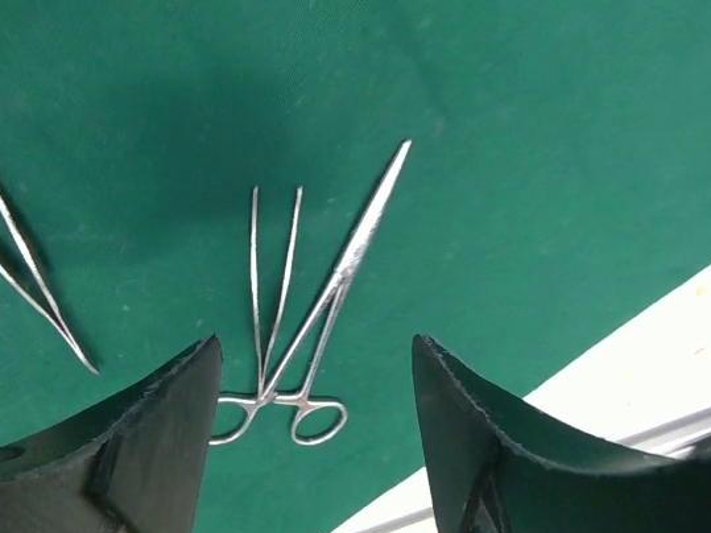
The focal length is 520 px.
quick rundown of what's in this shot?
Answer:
A wrist camera view of metal surgical-style instruments lying on a green surface, with two dark gripper fingers at the bottom and a white area at the lower right.
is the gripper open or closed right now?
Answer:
The gripper is open, with a wide gap between its fingers.
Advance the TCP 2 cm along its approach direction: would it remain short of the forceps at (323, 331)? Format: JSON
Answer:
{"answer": true}
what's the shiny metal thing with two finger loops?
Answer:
It's a scissor-style clamp that looks like a hemostat or needle holder.
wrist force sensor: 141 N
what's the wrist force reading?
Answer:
141 N
